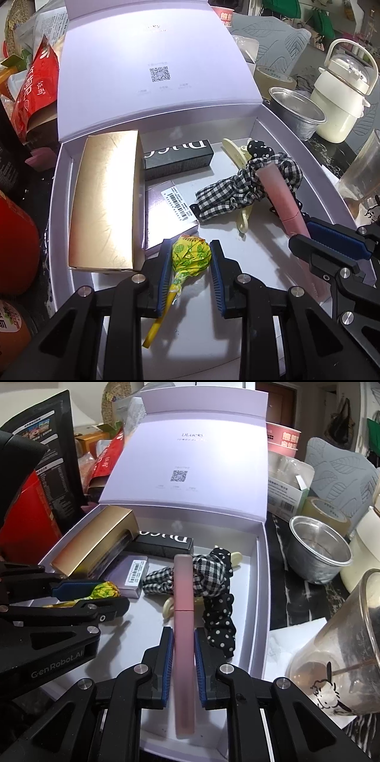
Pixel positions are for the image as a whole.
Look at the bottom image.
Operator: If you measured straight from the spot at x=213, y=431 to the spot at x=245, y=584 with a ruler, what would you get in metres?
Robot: 0.23
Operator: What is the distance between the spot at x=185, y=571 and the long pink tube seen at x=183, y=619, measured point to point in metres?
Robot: 0.03
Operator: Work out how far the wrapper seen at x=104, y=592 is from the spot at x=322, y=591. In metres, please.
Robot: 0.25
